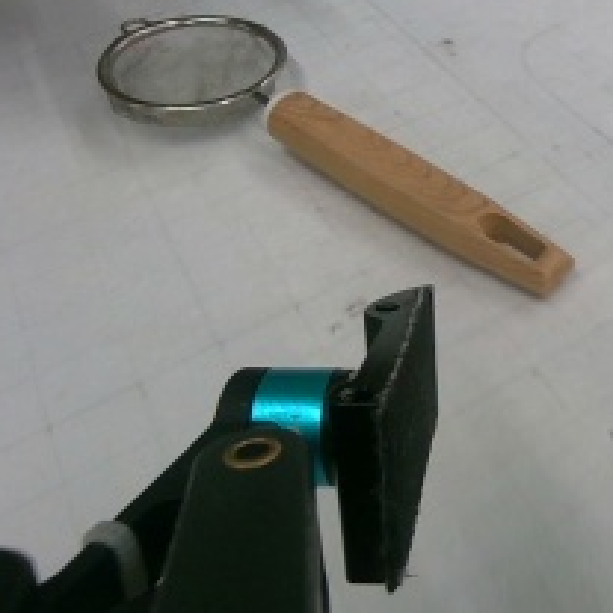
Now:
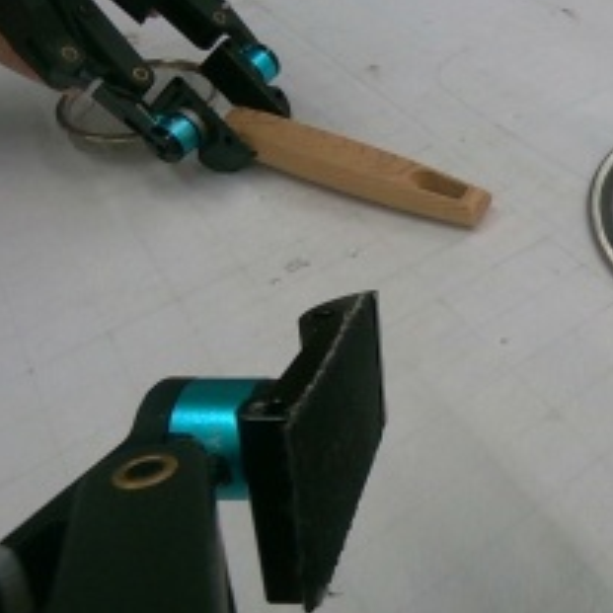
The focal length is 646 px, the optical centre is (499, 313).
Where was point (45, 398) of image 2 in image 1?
[65, 467]
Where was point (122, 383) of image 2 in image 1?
[153, 451]
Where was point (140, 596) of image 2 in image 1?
on the gripper
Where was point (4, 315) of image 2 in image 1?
[19, 348]
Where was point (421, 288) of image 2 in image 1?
[511, 352]
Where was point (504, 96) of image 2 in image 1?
[604, 90]
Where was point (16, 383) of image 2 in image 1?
[31, 443]
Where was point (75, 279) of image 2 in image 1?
[101, 305]
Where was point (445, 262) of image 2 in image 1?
[539, 316]
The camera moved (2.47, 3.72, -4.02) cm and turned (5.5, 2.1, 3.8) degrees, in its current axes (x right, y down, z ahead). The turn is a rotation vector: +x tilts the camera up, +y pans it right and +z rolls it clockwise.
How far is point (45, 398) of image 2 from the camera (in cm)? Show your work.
In image 1: (65, 467)
Lens distortion: small
Corrected for the turn = (65, 467) rotated by (-5.5, -2.1, -3.8) degrees = (30, 571)
Parallax in y = 571 - 398 = 173 px
Pixels from centre = 571 - 313 = 258 px
Depth = (focal length * move down - pixels from centre * move ahead) / parallax = (646 * 3.72 - 258 * (-4.02)) / 173 = (2403.12 - (-1037.16)) / 173 = 3440.28 / 173 = 19.9 cm
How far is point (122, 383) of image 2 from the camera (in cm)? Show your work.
In image 1: (153, 451)
Lens distortion: small
Corrected for the turn = (153, 451) rotated by (-5.5, -2.1, -3.8) degrees = (124, 546)
Parallax in y = 546 - 383 = 163 px
Pixels from centre = 546 - 313 = 233 px
Depth = (focal length * move down - pixels from centre * move ahead) / parallax = (646 * 3.72 - 233 * (-4.02)) / 163 = (2403.12 - (-936.66)) / 163 = 3339.78 / 163 = 20.5 cm
